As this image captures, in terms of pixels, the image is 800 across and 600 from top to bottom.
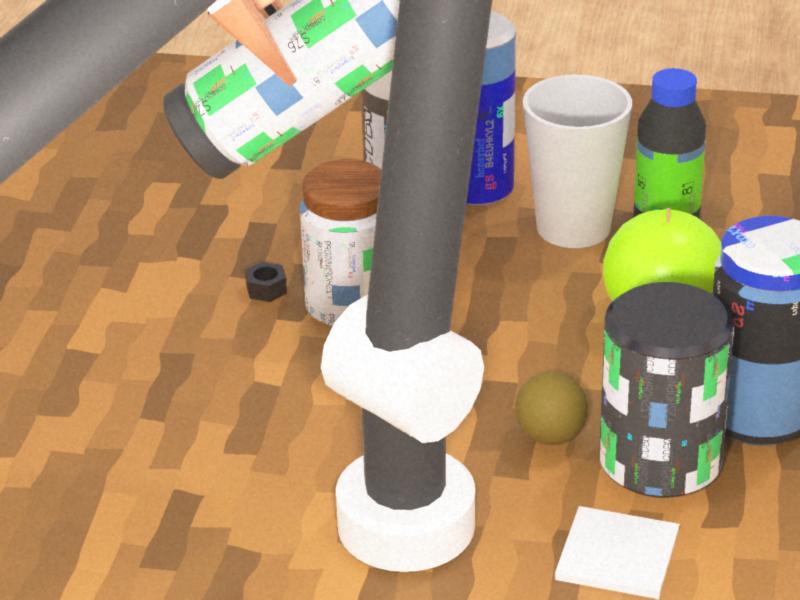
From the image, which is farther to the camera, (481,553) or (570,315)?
(570,315)

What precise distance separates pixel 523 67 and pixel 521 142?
192.3cm

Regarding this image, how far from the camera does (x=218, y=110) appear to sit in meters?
1.200

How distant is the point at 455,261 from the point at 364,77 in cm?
12.1

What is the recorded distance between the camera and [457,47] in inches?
42.83

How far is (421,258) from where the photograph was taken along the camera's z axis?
114.1cm

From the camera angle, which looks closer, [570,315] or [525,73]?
[570,315]

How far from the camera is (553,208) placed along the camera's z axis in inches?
58.57

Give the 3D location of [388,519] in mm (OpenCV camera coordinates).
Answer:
(-6, 124, 1222)

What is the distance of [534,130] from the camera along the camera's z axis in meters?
1.458

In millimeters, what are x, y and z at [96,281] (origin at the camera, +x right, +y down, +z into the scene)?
(-207, -13, 1483)

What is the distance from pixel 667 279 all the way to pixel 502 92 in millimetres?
204

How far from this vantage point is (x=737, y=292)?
1.264m

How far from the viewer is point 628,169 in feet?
5.208

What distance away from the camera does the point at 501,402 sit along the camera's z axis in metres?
1.364

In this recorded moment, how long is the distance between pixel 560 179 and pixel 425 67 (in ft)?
1.276
